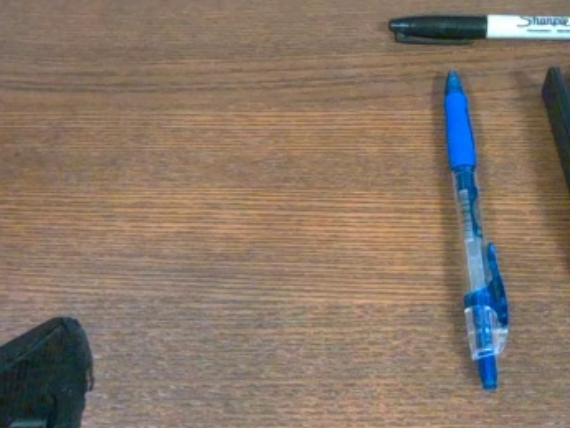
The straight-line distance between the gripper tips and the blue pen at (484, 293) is 11.7 cm.
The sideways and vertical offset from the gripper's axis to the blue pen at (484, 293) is 4.9 cm right and 6.3 cm down.
